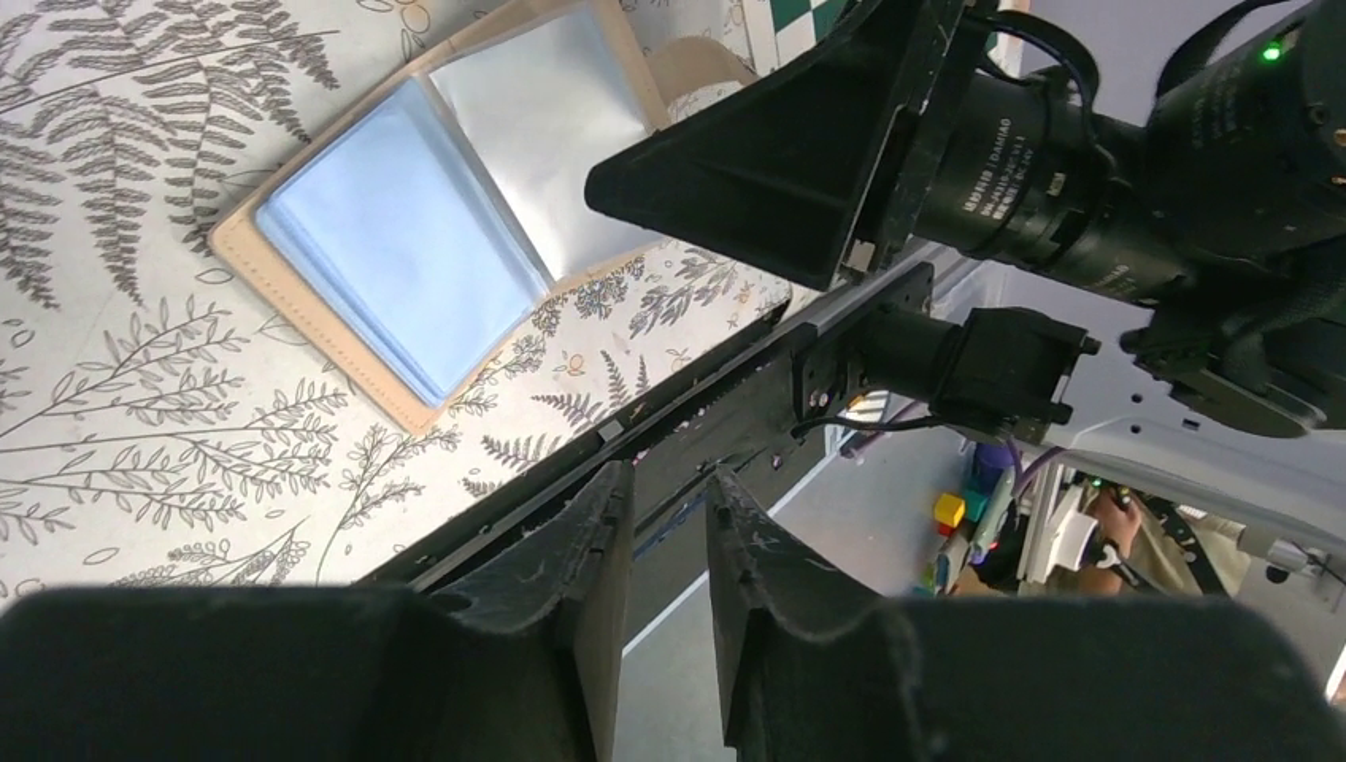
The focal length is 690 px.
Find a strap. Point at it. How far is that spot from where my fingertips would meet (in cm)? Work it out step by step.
Where the fingertips would meet: pixel (666, 474), depth: about 14.9 cm
Strap: pixel (694, 62), depth: about 30.5 cm
Forward = object depth - fingertip depth = 30.5 - 14.9 = 15.6 cm
Right of the fingertips: about 1.0 cm
Down from the fingertips: about -16.5 cm
Total distance = sqrt(forward^2 + right^2 + down^2) = sqrt(15.6^2 + 1.0^2 + (-16.5)^2) = 22.7 cm
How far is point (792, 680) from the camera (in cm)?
4.7
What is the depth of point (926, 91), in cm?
17.7
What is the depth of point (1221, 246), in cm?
19.0
